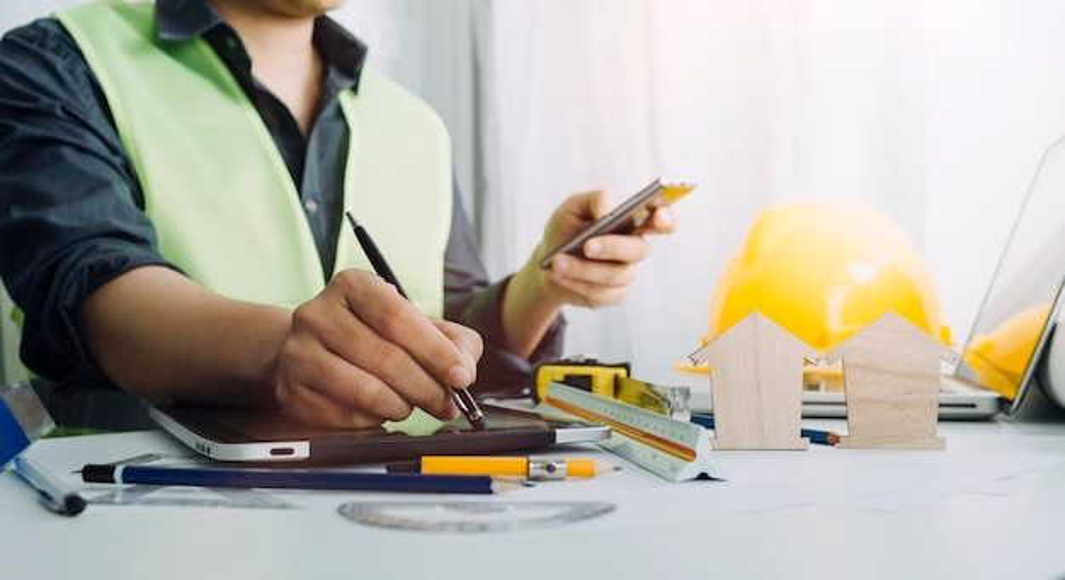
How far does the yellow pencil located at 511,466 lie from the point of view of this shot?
33 inches
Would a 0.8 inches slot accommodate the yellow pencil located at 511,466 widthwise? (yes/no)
Yes
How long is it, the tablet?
10 inches
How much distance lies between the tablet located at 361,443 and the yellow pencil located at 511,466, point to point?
3 inches
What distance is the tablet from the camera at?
34 inches
